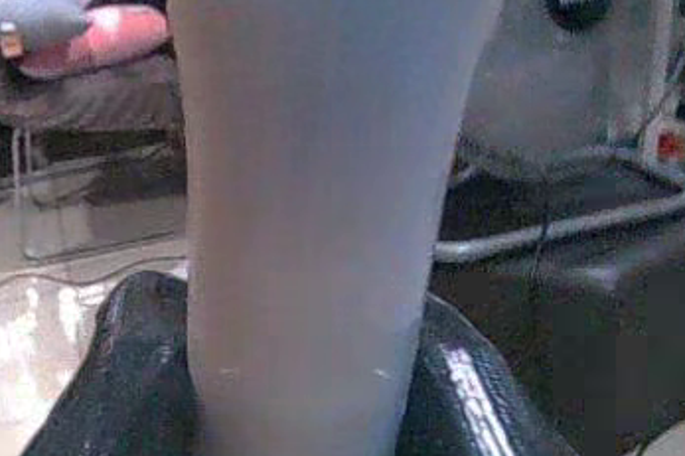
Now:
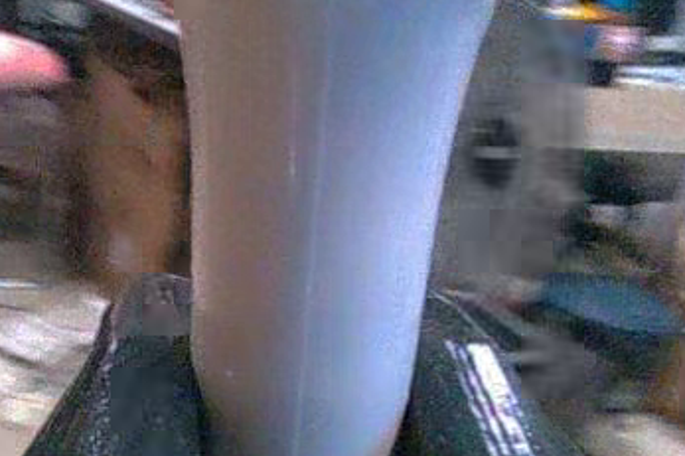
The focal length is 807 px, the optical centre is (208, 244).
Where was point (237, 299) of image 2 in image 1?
moved
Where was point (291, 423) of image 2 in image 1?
moved
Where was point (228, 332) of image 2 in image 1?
on the gripper
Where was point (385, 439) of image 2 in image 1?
on the gripper
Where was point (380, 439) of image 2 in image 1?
on the gripper
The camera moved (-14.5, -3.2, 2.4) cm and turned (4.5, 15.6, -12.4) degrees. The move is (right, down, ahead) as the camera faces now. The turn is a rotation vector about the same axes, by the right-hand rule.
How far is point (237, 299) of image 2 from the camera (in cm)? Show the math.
Match in image 1: it moved, so can't triangulate
Depth ≈ 6.3 cm
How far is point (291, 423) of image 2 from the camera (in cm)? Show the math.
Match in image 1: it moved, so can't triangulate
Depth ≈ 6.7 cm
